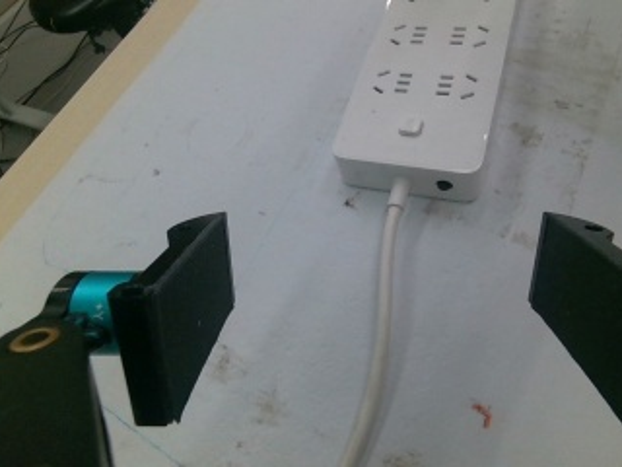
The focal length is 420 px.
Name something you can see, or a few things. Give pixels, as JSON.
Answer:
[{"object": "thin white round cable", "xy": [380, 322]}]

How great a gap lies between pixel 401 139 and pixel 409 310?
9.5cm

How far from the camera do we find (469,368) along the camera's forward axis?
0.651ft

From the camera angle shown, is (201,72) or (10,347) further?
(201,72)

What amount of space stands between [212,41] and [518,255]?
31.4 centimetres

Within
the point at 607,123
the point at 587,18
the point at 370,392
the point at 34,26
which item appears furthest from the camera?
the point at 34,26

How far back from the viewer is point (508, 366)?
0.19 m

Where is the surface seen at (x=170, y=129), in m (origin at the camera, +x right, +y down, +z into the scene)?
(-0.111, -0.082, 0.343)

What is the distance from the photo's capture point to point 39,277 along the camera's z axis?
1.020 feet

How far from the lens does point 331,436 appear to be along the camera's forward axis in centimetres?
20.4

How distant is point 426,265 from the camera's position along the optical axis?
0.23 metres

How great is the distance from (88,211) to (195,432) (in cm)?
19.1

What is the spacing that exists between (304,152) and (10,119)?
1611mm

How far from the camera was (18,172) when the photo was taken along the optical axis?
0.39 meters

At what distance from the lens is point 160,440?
0.752ft

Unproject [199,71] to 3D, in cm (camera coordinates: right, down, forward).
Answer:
(-9.4, -13.8, 36.7)

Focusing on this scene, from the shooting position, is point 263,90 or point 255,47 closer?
point 263,90

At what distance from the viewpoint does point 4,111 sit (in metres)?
1.51
